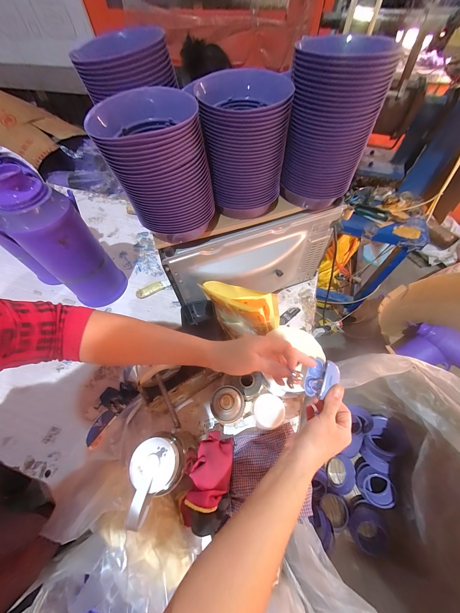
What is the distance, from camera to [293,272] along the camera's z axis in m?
0.612

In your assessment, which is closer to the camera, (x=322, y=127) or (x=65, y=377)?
(x=322, y=127)

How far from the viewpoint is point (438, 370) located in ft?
1.985

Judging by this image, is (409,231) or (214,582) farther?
(409,231)

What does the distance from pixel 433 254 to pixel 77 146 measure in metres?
2.492

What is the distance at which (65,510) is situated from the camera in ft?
1.311

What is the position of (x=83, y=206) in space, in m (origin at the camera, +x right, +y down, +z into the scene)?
(-0.649, -0.445, 0.954)

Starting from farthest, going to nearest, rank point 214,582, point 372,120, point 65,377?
point 65,377 → point 372,120 → point 214,582

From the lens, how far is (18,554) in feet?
1.438

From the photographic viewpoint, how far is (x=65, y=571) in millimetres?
477

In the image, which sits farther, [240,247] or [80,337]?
[240,247]

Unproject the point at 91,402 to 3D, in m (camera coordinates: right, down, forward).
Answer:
(-0.353, 0.245, 0.549)

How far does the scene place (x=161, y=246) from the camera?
1.364ft

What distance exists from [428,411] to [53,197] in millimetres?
1142

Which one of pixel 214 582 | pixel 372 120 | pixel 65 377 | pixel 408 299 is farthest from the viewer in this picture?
pixel 408 299

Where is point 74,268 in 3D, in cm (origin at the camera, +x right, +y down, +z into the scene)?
(-42.7, -10.5, 59.3)

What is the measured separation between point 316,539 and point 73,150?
220.3cm

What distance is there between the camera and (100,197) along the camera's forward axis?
1001 mm

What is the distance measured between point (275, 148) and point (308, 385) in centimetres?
45.2

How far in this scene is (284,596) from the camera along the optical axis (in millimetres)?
397

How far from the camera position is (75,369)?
1.957ft

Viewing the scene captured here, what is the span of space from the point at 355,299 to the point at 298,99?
1051 mm

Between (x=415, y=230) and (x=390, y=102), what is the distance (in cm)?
42.5
